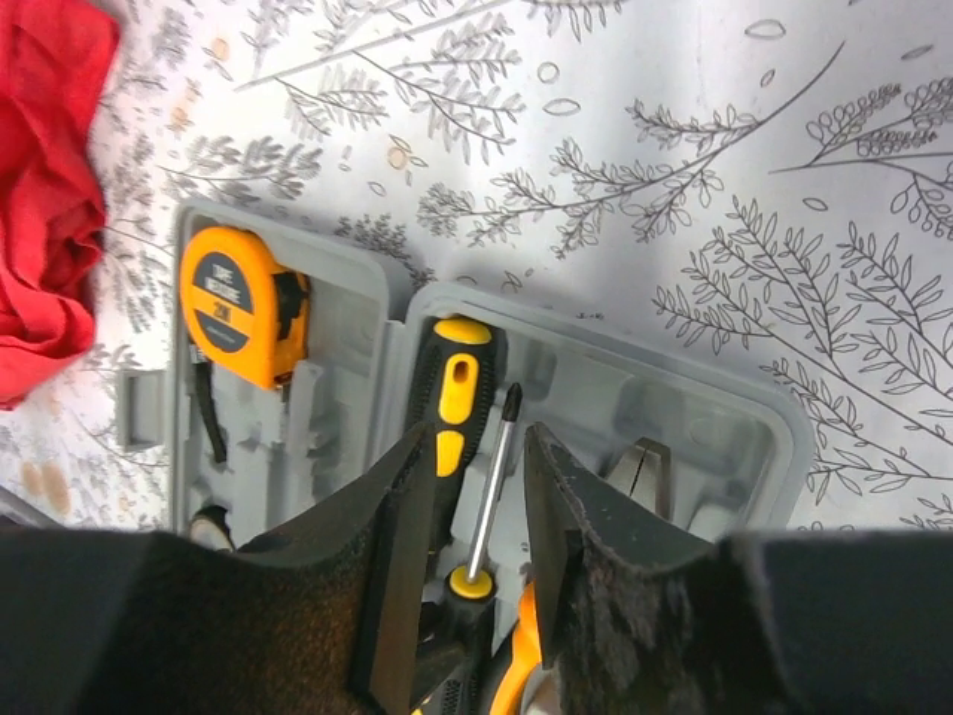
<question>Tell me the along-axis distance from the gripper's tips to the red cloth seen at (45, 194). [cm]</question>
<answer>Roughly 17 centimetres.</answer>
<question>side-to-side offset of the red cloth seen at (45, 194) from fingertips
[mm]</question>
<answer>Best guess: 219 millimetres left.</answer>
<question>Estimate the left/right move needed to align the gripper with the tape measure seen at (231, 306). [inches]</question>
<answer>Estimate: 4 inches left.</answer>
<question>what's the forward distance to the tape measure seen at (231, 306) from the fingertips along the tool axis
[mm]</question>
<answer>81 millimetres.</answer>
